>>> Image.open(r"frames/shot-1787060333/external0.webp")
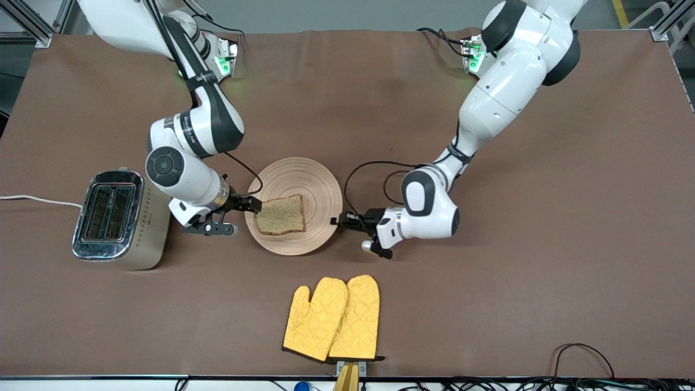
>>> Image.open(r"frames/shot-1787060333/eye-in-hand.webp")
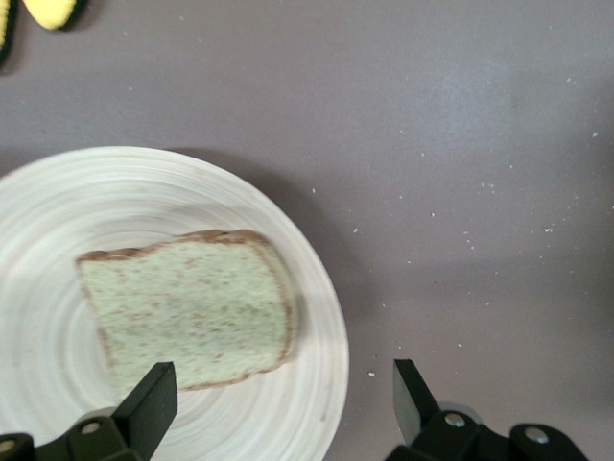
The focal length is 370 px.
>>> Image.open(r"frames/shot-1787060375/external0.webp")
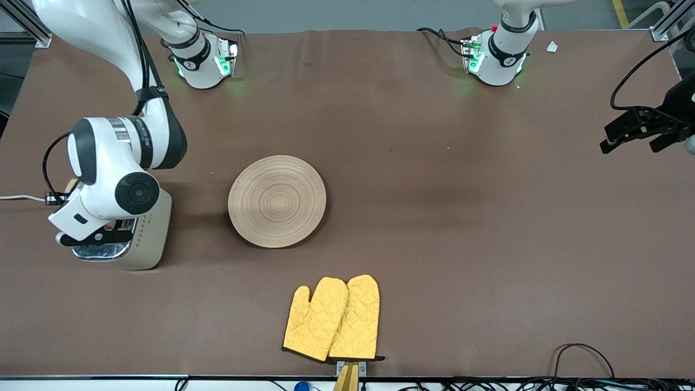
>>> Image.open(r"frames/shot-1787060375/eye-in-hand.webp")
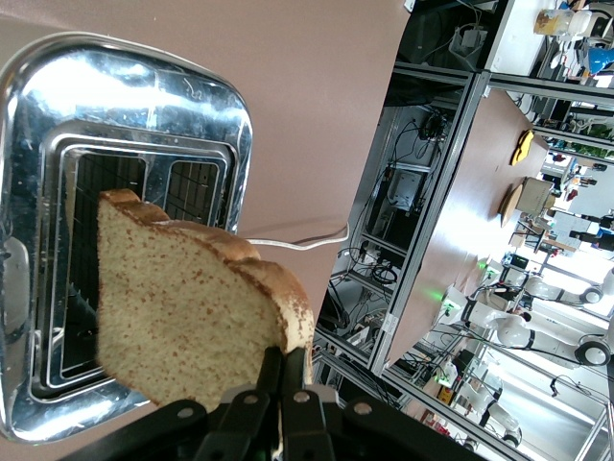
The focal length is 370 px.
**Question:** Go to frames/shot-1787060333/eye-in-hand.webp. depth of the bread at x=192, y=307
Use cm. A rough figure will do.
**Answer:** Approximately 24 cm.

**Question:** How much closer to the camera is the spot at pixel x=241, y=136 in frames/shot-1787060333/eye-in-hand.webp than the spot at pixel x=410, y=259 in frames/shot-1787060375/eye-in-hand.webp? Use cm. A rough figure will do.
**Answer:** 117 cm.

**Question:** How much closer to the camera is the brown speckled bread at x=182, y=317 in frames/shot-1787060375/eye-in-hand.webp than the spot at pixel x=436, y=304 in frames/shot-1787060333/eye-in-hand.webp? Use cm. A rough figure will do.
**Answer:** 10 cm.

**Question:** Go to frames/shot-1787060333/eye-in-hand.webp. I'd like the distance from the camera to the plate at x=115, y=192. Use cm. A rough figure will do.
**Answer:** Approximately 25 cm.

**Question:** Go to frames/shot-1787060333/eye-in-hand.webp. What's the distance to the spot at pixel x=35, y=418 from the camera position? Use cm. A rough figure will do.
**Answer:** Approximately 28 cm.

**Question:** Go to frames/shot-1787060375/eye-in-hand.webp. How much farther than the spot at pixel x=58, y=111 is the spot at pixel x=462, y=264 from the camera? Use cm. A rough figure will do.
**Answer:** Approximately 192 cm.

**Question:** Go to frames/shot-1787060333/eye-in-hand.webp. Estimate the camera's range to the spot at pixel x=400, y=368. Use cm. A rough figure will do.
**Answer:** Approximately 14 cm.

